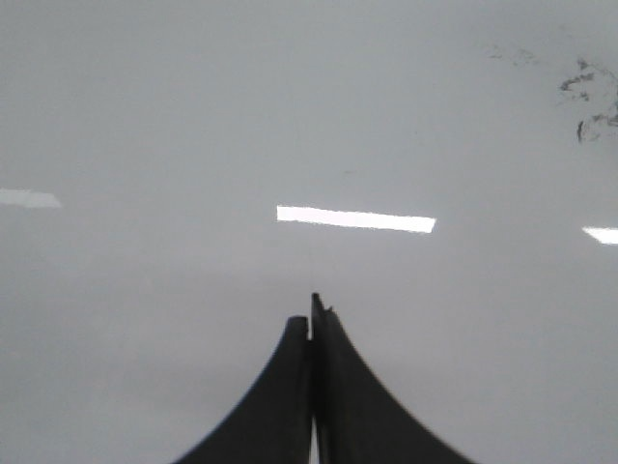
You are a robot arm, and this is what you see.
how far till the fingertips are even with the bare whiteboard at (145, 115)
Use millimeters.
235
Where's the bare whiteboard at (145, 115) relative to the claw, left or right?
left
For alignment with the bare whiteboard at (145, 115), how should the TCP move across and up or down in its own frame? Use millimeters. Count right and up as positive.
[-116, 23]
